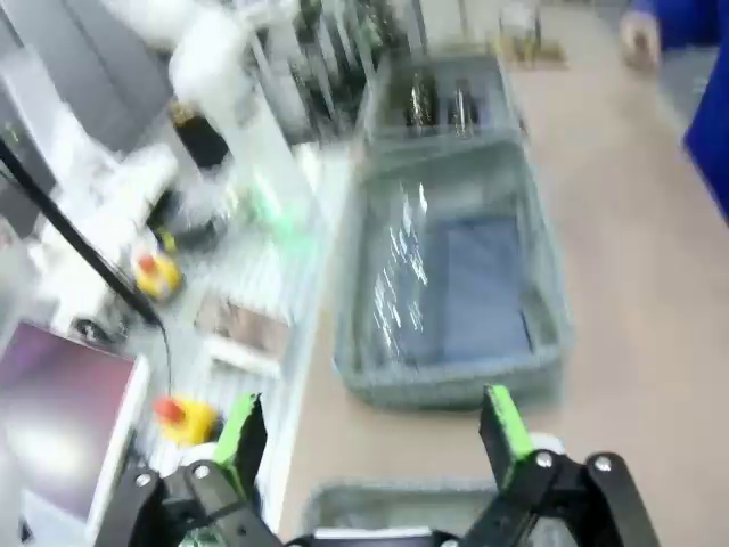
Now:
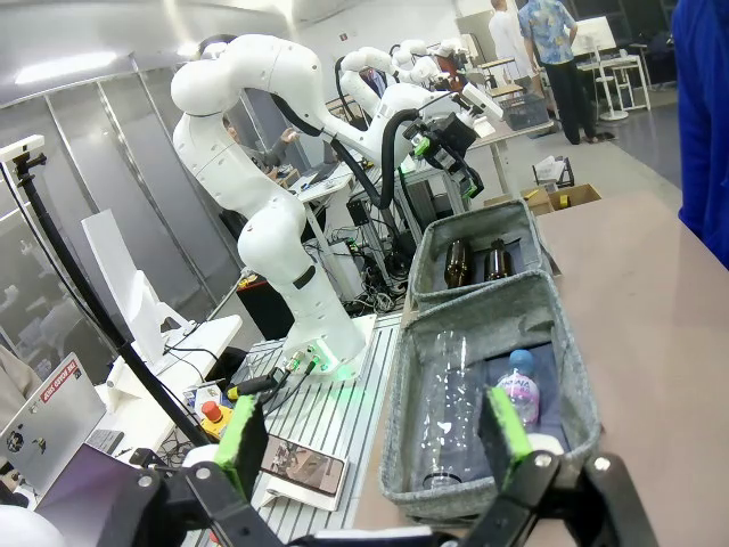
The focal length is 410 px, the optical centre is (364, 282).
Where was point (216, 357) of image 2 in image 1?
[153, 204]
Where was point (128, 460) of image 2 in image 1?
[67, 331]
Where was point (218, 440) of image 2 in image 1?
[156, 298]
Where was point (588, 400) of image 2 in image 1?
[561, 296]
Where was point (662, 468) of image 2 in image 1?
[623, 378]
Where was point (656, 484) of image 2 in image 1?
[616, 394]
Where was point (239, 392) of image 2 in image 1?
[176, 243]
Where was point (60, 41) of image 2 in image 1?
out of view
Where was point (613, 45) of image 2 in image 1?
out of view
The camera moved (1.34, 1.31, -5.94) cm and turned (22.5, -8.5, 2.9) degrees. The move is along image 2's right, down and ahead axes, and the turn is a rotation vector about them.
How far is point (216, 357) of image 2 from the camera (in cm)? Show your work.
In image 1: (153, 204)
Lens distortion: too large to triangulate
Depth by eye ≈ 101.9 cm
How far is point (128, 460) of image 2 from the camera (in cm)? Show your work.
In image 1: (67, 331)
Lens distortion: too large to triangulate
Depth by eye ≈ 73.4 cm
